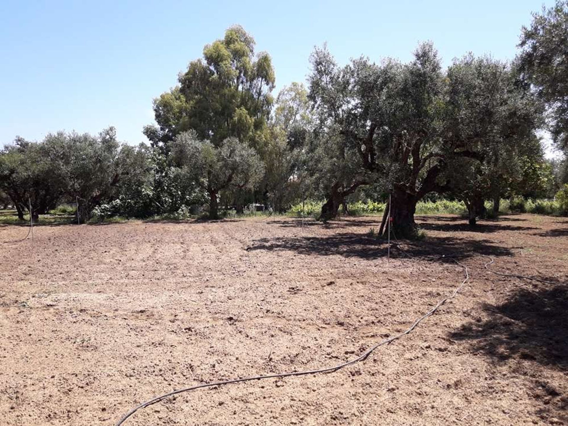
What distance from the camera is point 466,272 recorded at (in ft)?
31.0

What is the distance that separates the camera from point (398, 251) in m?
12.9

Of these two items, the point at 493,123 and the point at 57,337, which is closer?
the point at 57,337

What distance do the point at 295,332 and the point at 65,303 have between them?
408 cm

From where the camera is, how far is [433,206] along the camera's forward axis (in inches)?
1531

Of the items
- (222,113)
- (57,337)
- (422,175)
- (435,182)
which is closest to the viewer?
(57,337)

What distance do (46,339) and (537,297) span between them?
7.71 m

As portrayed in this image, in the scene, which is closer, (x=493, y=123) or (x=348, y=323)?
(x=348, y=323)

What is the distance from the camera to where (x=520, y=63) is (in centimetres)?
938

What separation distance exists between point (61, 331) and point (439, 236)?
15.1 meters

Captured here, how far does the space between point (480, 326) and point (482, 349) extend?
97cm

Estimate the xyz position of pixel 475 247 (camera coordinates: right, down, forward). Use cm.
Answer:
(643, 115, 1415)

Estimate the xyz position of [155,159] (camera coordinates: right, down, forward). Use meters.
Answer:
(-10.40, -4.37, 34.12)

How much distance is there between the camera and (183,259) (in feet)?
39.2

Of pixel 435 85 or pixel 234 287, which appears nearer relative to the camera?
pixel 234 287

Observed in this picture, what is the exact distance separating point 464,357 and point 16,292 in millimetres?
7790

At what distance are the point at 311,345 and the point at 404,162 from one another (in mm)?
11391

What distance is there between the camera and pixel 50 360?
480 centimetres

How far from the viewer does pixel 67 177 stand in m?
25.7

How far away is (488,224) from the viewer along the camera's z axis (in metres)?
24.2

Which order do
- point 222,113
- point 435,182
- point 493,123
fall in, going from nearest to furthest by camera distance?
point 493,123 → point 435,182 → point 222,113

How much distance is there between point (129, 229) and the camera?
871 inches

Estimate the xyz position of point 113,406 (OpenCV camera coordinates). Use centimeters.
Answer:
(-153, 174, 380)
